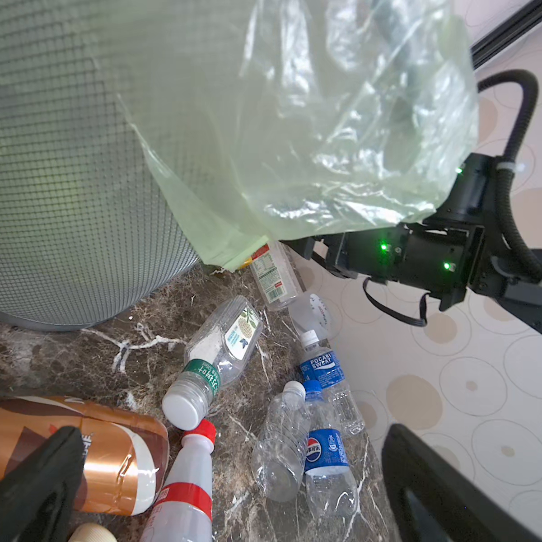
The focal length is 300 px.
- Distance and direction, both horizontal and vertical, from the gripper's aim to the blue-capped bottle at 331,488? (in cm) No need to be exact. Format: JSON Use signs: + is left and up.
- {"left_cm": -13, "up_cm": -31}
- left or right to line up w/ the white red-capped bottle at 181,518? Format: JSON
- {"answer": "left"}
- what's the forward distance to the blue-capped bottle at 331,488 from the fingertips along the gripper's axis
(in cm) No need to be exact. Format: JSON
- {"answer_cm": 16}
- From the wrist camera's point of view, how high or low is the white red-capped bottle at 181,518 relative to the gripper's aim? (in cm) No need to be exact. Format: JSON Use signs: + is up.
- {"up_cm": -16}
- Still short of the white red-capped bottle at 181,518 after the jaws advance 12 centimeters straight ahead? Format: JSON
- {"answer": false}
